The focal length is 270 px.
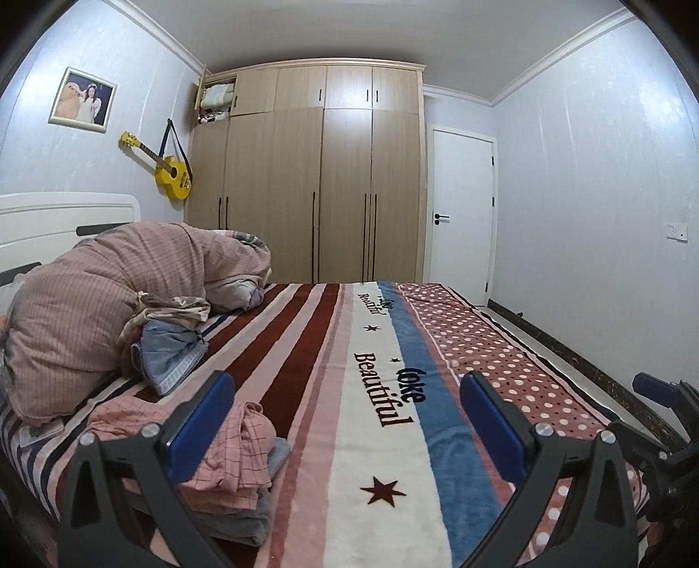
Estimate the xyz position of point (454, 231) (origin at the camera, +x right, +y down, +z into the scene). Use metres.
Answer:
(1.157, -0.681, 2.698)

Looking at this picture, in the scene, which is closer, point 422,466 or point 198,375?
point 422,466

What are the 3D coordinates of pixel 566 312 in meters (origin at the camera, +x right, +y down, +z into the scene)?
(1.695, 0.137, 1.555)

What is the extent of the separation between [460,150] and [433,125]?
40.5cm

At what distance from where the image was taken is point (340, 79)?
179.2 centimetres

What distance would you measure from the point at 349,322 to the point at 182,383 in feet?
1.85

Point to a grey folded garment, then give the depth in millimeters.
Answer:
(262, 511), 211 millimeters

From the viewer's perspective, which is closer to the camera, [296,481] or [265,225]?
[296,481]

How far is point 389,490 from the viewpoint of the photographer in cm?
27.2

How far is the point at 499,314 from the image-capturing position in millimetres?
2583

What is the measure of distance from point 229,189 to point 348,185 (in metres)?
1.04

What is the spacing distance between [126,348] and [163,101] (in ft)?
7.17

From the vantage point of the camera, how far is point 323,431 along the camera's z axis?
389 millimetres

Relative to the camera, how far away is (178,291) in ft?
2.23

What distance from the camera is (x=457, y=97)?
2275 mm

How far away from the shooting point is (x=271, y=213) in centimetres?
209.0

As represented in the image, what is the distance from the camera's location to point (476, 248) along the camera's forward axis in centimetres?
274.2

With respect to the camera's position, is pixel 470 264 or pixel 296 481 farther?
pixel 470 264
